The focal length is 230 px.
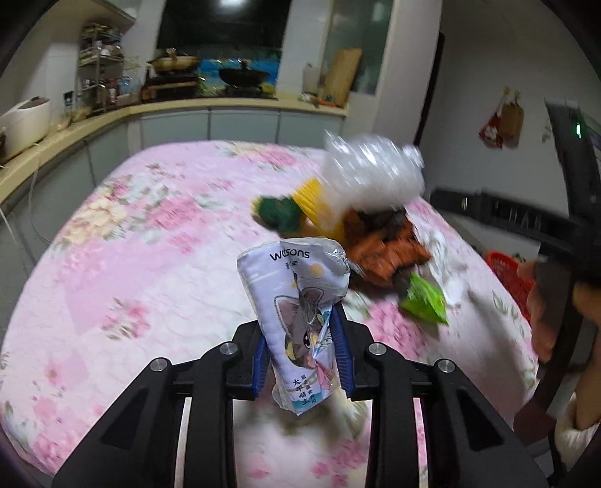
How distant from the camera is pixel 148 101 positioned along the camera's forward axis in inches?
36.00

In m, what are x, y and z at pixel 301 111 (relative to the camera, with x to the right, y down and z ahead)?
(0.006, -0.731, 1.077)

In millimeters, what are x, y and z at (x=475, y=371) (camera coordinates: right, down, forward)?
(163, 113, 146)

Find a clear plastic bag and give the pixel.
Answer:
(372, 174)

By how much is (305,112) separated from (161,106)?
0.751 m

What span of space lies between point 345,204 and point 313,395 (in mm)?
148

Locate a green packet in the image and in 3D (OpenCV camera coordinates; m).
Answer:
(425, 304), at (0.110, 0.048, 0.179)

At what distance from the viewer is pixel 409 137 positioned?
1.071 meters

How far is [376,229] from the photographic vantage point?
0.693ft

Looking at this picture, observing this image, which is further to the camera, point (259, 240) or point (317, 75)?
point (317, 75)

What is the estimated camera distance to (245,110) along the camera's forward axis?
3.229ft

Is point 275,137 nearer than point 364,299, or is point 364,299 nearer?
point 364,299

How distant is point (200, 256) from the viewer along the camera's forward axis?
21.3cm

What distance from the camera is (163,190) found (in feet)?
0.983

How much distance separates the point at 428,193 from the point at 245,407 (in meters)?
2.637

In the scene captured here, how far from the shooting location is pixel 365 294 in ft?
0.689

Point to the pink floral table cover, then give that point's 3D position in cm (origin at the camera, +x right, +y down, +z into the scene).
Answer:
[150,244], at (-16.1, -0.5, 21.2)

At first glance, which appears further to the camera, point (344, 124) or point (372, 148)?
point (344, 124)

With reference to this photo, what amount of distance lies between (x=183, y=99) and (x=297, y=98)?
2.867 feet

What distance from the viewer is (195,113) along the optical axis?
2.942 feet
